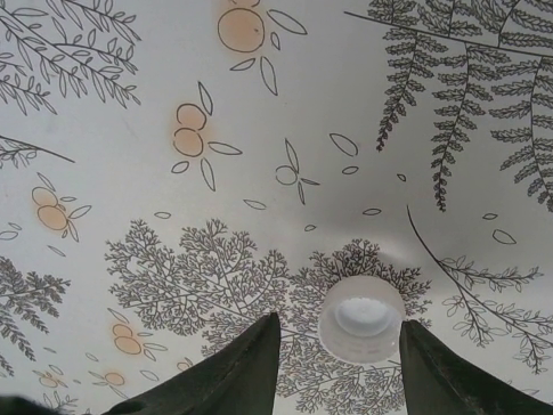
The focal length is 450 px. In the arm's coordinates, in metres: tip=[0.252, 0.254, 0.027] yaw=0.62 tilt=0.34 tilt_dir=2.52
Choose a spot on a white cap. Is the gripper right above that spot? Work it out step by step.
White cap: pixel (363, 310)
Spot straight below the gripper: (342, 308)
Gap right in the picture ~ 0.007 m
Gap up in the picture ~ -0.002 m
Picture right, in the arm's axes = (cos(yaw), sin(yaw)) = (cos(0.62), sin(0.62)) = (0.814, 0.581)
Picture up, in the arm's axes = (-sin(yaw), cos(yaw)) = (-0.581, 0.814)
Move = gap right * picture right + gap up * picture up = 0.007 * (0.814, 0.581) + (-0.002) * (-0.581, 0.814) = (0.007, 0.002) m
New position = tip + move = (0.252, 0.254) + (0.007, 0.002) = (0.259, 0.256) m
Distance to move = sqrt(0.007**2 + 0.002**2) = 0.007 m
Lined up (within 0.02 m)? 0.007 < 0.02, so yes
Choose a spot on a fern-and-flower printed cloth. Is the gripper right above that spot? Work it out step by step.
Fern-and-flower printed cloth: pixel (196, 162)
Spot straight below the gripper: (342, 308)
Gap right in the picture ~ -0.047 m
Gap up in the picture ~ 0.050 m
Picture right, in the arm's axes = (cos(yaw), sin(yaw)) = (cos(0.62), sin(0.62)) = (0.814, 0.581)
Picture up, in the arm's axes = (-sin(yaw), cos(yaw)) = (-0.581, 0.814)
Move = gap right * picture right + gap up * picture up = -0.047 * (0.814, 0.581) + 0.050 * (-0.581, 0.814) = (-0.067, 0.013) m
New position = tip + move = (0.252, 0.254) + (-0.067, 0.013) = (0.185, 0.267) m
Distance to move = sqrt((-0.067)**2 + 0.013**2) = 0.068 m
Lined up (within 0.02 m)? 0.068 >= 0.02, so no
